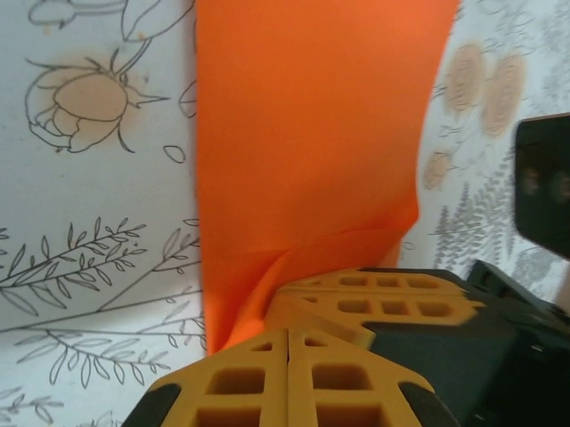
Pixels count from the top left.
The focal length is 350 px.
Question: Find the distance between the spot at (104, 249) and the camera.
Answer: Approx. 8.4 centimetres

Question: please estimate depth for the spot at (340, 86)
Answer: Approx. 10.8 centimetres

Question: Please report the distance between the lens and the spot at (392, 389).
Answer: Approx. 6.1 centimetres

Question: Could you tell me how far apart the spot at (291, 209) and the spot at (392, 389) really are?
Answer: Approx. 6.2 centimetres

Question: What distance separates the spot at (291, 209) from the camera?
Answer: Approx. 11.2 centimetres

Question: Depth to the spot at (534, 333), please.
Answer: Approx. 9.1 centimetres

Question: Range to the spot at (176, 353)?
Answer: Approx. 10.8 centimetres

